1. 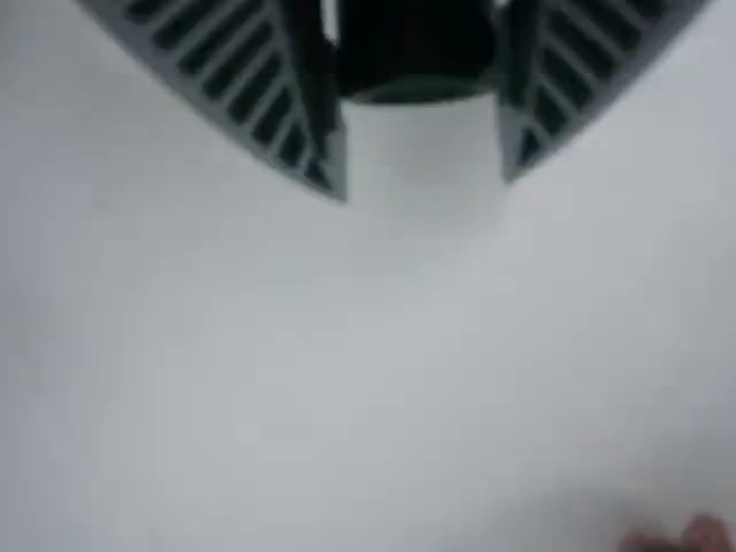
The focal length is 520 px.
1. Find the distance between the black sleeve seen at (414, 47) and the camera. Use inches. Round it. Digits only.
3
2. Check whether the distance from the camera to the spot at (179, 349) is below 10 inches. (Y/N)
Y
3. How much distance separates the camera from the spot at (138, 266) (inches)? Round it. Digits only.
6
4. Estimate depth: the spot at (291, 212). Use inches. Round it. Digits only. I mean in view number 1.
6
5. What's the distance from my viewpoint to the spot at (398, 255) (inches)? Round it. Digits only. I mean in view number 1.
6
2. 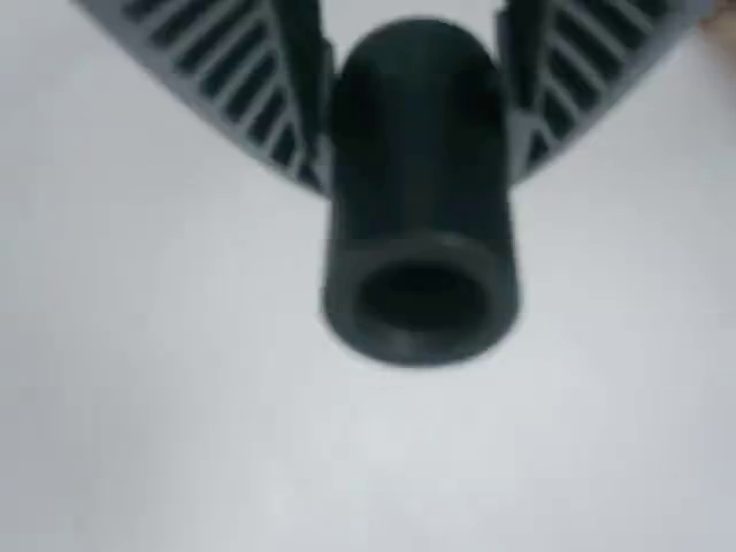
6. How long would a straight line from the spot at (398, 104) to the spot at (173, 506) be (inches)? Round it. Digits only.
11
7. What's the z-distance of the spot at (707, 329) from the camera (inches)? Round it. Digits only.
10
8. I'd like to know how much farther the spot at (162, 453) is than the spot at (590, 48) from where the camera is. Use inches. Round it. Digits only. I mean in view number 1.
4
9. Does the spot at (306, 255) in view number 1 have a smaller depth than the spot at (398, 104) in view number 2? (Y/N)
N
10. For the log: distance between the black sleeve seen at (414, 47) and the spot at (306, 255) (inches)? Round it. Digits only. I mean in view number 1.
4
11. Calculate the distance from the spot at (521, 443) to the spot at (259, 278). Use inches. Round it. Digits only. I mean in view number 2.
6
